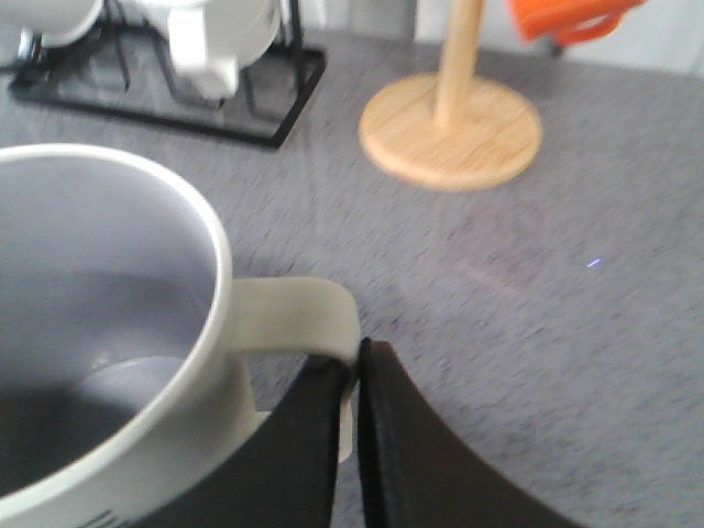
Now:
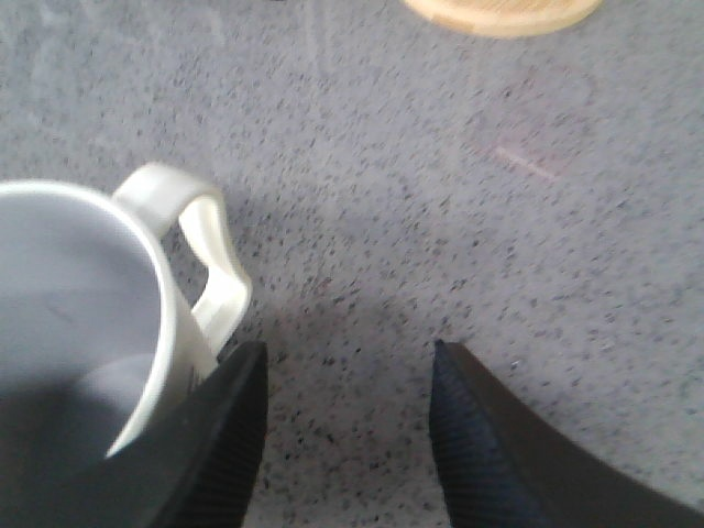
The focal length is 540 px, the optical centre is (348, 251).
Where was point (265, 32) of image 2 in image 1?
[259, 176]
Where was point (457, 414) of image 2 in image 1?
on the gripper
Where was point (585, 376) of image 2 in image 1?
hidden
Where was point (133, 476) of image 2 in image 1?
on the gripper
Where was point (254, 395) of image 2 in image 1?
on the gripper
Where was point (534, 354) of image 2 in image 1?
hidden
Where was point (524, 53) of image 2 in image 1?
[465, 203]
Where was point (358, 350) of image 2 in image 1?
hidden
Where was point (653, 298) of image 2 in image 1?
[556, 411]
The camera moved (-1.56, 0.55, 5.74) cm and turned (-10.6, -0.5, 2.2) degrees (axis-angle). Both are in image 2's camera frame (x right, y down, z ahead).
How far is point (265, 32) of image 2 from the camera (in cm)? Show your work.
Match in image 1: (259, 176)
Lens distortion: small
With the camera's turn undone = (259, 176) rotated by (10.6, 0.5, -2.2) degrees = (255, 74)
Parallax in y = 74 − 32 = 42 px
Pixels from centre = 74 − 251 = -177 px
Depth = (focal length × move down − pixels from centre × move ahead) ÷ parallax = (540 × 0.55 − (-177) × 5.74) ÷ 42 = (297 − (-1015.98)) ÷ 42 = 1312.98 ÷ 42 = 31.3 cm
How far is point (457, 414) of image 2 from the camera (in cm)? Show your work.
Match in image 1: it moves with the camera, so can't triangulate
Depth by eye ≈ 9.3 cm
